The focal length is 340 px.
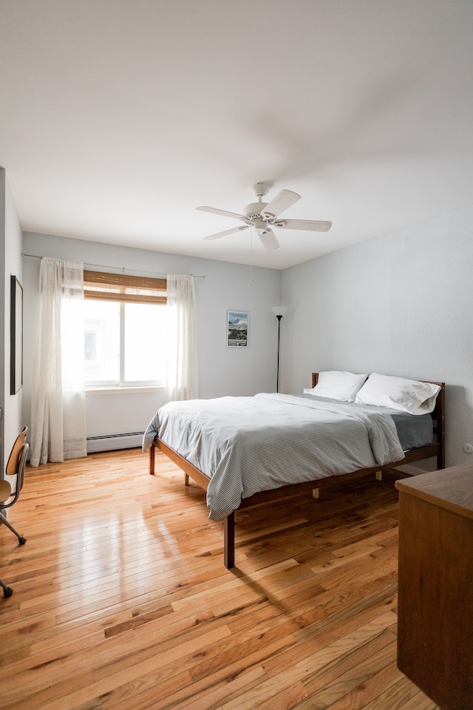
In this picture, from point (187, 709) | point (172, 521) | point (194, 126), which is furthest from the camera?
point (172, 521)

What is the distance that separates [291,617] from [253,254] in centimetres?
406

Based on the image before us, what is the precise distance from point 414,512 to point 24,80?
267 centimetres

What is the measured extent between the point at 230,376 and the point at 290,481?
9.99 feet

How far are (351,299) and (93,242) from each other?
3351mm

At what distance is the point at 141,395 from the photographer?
4621mm

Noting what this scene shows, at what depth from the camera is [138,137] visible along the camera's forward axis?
2.17 m

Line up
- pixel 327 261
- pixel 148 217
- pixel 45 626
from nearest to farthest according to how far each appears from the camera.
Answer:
pixel 45 626 → pixel 148 217 → pixel 327 261

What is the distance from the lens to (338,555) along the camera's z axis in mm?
2199

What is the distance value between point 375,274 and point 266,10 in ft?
10.1

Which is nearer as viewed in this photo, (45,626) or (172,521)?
(45,626)

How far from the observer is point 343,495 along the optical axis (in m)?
3.17

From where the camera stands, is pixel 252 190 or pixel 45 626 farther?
pixel 252 190

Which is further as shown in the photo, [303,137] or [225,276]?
[225,276]

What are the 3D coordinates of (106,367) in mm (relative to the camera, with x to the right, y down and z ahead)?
(-1716, 171, 4512)

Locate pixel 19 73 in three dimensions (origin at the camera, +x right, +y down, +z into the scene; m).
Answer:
(-1.08, -1.40, 1.69)

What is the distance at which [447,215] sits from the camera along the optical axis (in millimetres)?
3279

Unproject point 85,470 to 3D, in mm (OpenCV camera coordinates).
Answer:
(-1648, 1261, 3717)

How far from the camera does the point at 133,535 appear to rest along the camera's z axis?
2439mm

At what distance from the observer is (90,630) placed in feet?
5.27

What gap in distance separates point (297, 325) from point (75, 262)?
321 centimetres

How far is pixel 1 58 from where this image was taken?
1604 millimetres

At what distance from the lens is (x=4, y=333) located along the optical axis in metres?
2.62
